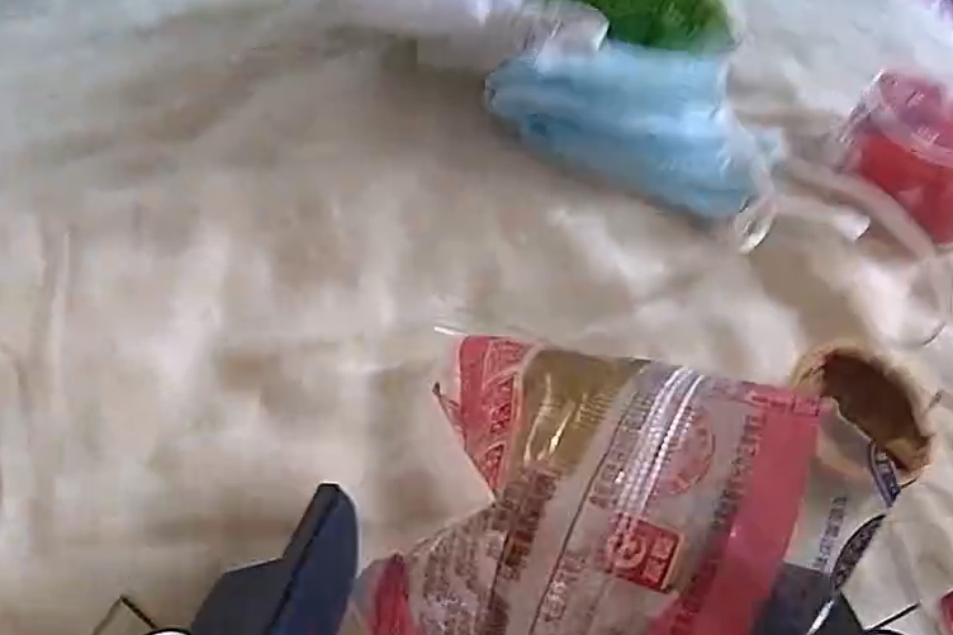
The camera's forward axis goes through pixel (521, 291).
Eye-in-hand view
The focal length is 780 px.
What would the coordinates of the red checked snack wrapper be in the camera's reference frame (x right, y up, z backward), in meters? [0.006, -0.037, -0.087]
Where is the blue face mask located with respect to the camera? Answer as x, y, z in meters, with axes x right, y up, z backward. [0.029, 0.046, -0.185]
